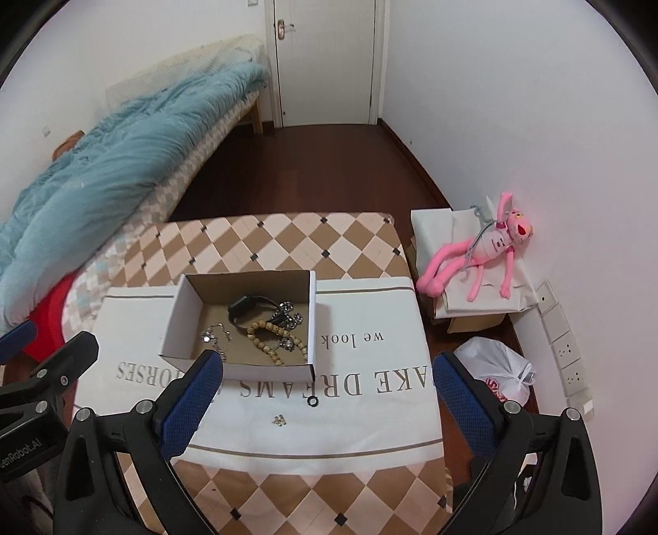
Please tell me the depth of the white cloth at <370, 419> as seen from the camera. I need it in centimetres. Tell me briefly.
26.3 cm.
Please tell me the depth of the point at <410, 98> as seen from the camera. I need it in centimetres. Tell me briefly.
126.9 cm.
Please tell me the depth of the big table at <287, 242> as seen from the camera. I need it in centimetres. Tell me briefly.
43.5 cm.
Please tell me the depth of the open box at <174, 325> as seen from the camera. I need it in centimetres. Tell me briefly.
27.1 cm.
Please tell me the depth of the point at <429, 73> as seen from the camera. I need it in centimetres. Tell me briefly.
94.1 cm.
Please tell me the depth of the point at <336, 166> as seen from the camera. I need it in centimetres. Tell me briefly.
147.6 cm.
